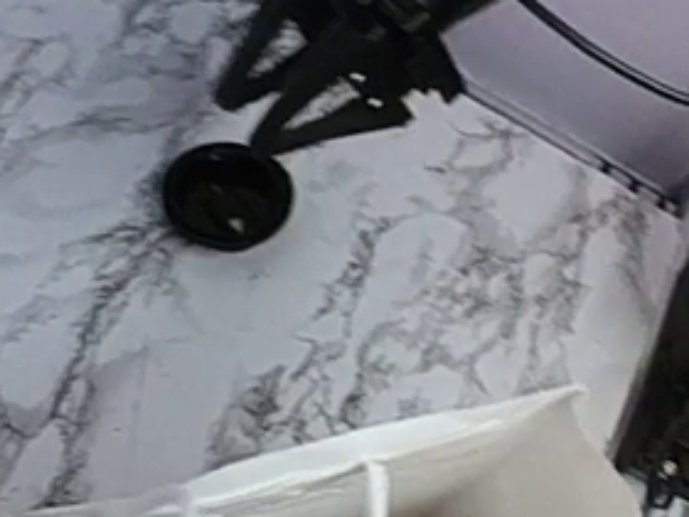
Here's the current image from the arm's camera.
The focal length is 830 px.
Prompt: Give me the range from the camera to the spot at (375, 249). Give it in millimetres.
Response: Roughly 581 millimetres.

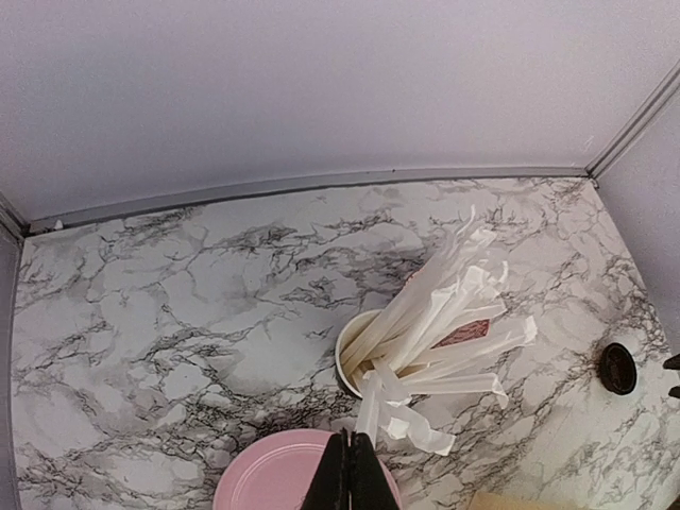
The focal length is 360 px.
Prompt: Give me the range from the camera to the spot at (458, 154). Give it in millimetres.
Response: Roughly 585 millimetres.

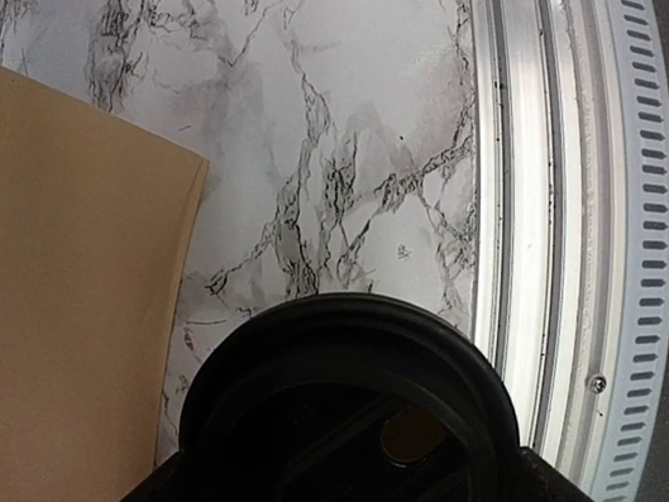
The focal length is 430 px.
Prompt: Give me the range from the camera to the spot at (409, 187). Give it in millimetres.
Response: Roughly 202 millimetres.

